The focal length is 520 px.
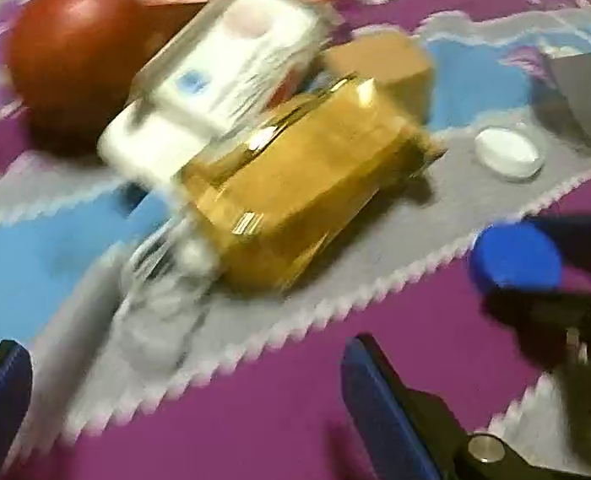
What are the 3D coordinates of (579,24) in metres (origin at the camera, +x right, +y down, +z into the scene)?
(0.252, -0.176, 0.368)

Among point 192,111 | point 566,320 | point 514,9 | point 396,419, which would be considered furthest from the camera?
point 514,9

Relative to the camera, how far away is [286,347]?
0.515ft

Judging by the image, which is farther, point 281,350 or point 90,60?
point 90,60

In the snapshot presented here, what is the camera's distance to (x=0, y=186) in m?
0.181

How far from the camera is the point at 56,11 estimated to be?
17.2 centimetres

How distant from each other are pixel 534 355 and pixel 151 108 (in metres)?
0.166

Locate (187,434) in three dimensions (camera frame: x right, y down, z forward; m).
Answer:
(-0.028, 0.054, 0.135)

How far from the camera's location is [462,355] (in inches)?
6.43

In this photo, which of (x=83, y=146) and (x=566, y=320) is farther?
(x=83, y=146)

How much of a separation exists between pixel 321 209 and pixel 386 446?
86 mm

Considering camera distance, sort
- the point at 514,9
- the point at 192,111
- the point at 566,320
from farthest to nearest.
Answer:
1. the point at 514,9
2. the point at 192,111
3. the point at 566,320

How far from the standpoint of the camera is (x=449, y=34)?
29.6 cm

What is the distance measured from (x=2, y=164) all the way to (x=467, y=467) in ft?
0.654

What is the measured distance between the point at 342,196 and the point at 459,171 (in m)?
0.082

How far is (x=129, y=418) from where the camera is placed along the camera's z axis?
0.134 metres

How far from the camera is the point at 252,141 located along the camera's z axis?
16.6cm

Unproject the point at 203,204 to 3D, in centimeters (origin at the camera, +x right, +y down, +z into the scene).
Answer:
(-2.7, -1.0, 15.1)

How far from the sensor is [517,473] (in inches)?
2.82

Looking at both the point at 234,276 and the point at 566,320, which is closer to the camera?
the point at 566,320

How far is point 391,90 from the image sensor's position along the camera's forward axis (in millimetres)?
212

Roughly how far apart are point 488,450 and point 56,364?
0.372ft

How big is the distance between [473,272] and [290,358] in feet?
0.244
